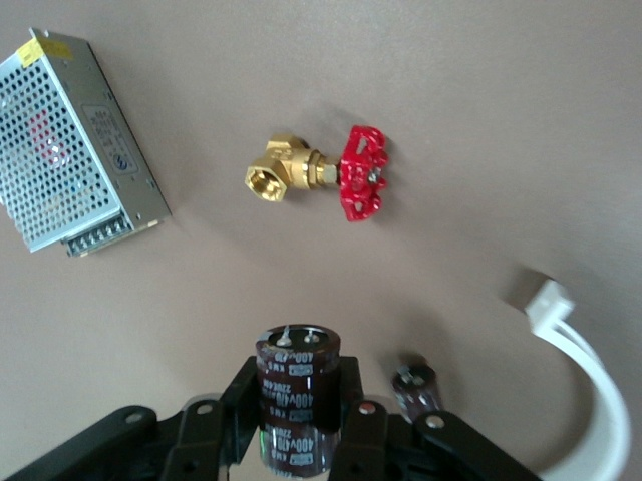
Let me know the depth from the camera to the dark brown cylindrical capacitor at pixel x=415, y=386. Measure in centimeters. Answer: 24.5 cm
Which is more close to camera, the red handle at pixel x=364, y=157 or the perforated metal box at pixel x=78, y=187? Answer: the red handle
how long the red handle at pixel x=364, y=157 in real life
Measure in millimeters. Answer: 48 mm
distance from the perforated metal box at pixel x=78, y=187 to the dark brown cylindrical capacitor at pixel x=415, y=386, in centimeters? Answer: 25.2 cm
